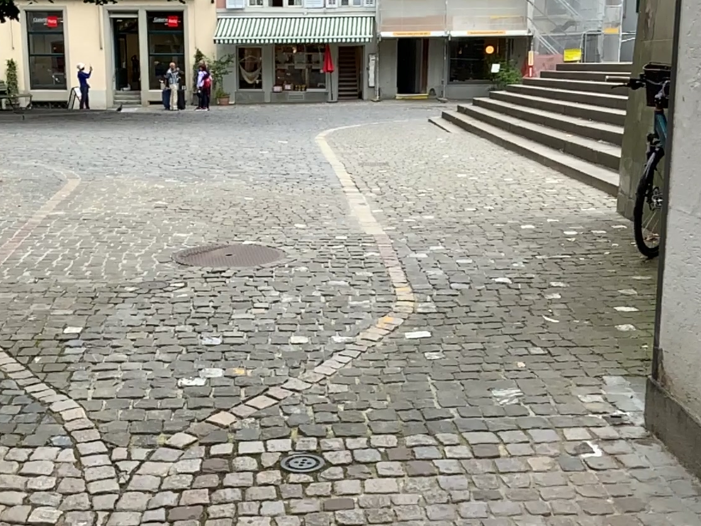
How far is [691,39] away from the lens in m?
3.12

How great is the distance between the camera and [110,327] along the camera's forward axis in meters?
4.61

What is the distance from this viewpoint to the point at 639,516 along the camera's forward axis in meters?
2.91

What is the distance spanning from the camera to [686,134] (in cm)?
317

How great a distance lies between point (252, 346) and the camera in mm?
4408

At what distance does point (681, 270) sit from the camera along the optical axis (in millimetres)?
3234

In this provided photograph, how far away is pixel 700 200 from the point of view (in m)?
3.11

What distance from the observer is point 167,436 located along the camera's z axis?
11.4 feet

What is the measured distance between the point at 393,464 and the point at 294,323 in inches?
63.3

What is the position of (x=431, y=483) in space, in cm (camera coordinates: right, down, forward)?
(24, 67, 311)

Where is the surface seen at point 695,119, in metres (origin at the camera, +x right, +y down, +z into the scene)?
(1.04, -0.43, 3.11)

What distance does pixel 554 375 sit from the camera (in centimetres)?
406

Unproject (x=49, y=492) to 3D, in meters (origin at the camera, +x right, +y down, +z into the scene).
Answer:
(-0.92, 0.70, 3.03)
